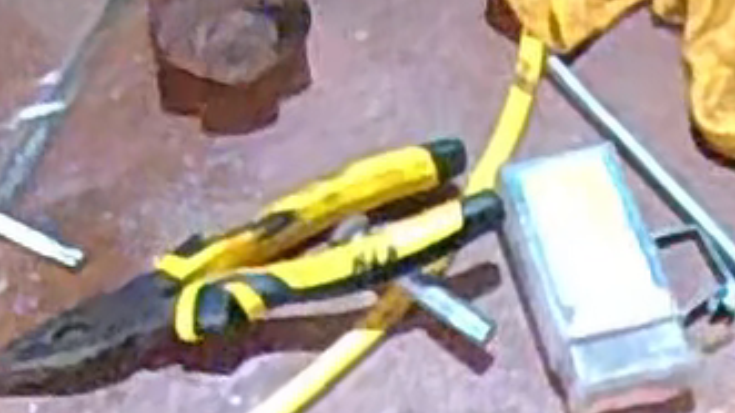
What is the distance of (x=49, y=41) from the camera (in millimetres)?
622

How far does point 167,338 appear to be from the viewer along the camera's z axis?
53.8 cm

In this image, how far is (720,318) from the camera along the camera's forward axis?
1.788ft

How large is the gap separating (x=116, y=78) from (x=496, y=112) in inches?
5.66

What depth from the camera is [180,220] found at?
57.1 centimetres

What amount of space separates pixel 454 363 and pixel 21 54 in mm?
214

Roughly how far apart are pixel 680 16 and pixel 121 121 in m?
0.21

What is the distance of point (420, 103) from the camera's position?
606 mm

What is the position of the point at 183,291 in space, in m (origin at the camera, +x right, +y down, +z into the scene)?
(-0.062, 0.029, 0.534)

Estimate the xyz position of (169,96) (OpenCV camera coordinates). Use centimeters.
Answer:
(-7.4, -4.1, 59.8)

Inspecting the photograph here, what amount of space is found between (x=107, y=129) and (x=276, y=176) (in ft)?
0.22

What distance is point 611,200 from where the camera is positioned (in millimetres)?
552

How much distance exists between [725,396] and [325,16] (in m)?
0.21

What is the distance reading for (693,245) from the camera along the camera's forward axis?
0.56 meters

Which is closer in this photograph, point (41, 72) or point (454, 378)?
point (454, 378)

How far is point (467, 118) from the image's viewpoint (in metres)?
0.60

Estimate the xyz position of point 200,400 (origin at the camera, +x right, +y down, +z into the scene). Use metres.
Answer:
(-0.055, 0.065, 0.534)

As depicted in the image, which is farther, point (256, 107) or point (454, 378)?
point (256, 107)

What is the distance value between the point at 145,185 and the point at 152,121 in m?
0.03

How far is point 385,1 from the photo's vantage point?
2.054 feet
